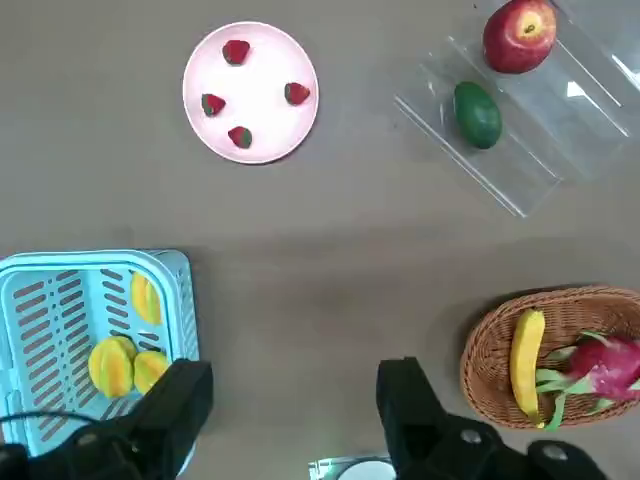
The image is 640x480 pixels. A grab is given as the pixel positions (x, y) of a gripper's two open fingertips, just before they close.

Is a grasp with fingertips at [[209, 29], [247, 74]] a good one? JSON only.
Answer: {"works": true}

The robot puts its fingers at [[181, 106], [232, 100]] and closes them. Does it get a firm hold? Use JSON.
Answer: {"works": true}

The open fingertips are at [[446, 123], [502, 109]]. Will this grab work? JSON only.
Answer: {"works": true}

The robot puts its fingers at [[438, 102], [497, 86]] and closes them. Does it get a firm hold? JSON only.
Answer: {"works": true}

